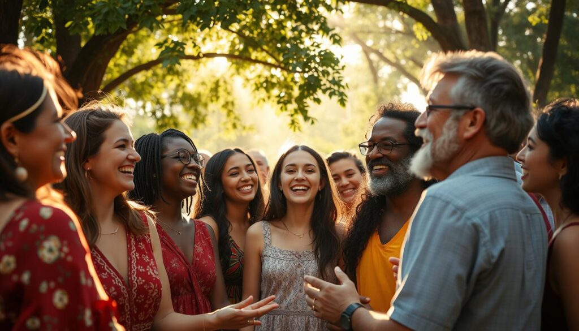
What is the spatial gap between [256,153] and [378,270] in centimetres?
534

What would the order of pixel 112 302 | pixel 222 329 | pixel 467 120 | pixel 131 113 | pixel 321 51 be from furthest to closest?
pixel 321 51 > pixel 131 113 > pixel 222 329 > pixel 467 120 > pixel 112 302

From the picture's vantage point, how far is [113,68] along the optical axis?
47.6 feet

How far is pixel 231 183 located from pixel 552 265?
3.47m

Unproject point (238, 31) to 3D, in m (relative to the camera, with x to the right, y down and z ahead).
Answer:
(-0.90, -2.36, 10.45)

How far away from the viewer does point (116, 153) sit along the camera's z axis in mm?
3963

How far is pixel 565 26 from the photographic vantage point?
16.0 metres

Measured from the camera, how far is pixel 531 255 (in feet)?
8.30

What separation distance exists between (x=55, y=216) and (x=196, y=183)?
3076 millimetres

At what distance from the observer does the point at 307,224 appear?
17.0 feet

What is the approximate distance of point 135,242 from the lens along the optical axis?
149 inches

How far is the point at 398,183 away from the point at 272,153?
56555mm

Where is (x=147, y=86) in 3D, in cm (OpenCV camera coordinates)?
(-362, -202, 1512)

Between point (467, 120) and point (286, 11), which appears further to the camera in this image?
point (286, 11)

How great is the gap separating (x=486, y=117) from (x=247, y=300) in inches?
76.6

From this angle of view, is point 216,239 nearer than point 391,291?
No

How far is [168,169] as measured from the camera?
16.7 feet

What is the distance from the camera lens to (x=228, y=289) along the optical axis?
535cm

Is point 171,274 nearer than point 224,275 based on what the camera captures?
Yes

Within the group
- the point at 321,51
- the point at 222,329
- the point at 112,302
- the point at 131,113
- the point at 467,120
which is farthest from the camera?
the point at 321,51

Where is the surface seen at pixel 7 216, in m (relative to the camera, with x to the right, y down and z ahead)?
(-0.99, 0.18, 2.08)

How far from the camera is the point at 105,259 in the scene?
11.8 feet

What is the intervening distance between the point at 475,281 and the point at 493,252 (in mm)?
147
